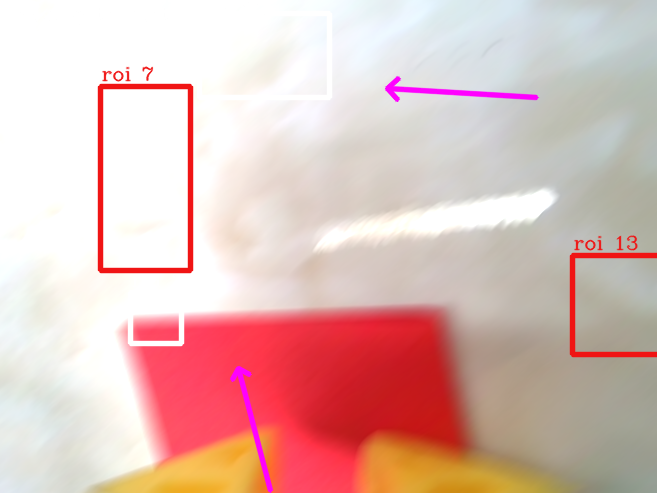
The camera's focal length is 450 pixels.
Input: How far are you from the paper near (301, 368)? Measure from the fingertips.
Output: The paper near (301, 368) lies roughly 1.8 centimeters from the fingertips.
